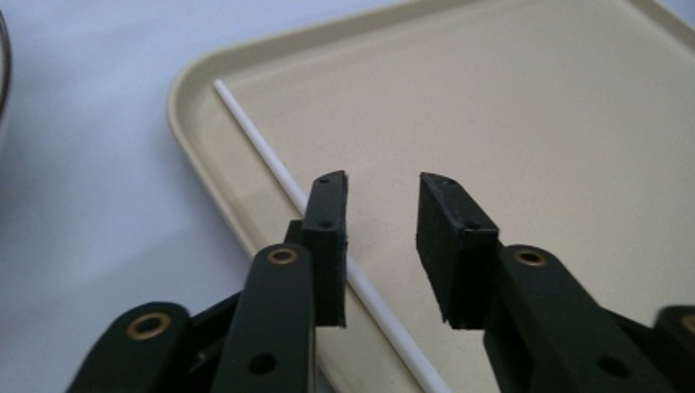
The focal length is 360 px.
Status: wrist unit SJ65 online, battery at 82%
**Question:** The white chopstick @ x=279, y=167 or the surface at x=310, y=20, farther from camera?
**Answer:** the surface at x=310, y=20

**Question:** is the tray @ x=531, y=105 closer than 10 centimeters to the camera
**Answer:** no

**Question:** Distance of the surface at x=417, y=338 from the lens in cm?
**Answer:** 11.9 centimeters

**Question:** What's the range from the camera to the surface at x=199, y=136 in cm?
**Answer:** 13.2 centimeters

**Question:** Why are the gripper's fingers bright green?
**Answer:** They aren't green; they're black.

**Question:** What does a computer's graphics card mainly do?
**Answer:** It mainly produces the images that are shown on the screen.

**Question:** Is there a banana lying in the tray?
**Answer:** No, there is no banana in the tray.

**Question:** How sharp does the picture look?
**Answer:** Somewhat soft and grainy

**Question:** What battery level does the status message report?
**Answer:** The status message reports a battery level of 82%.

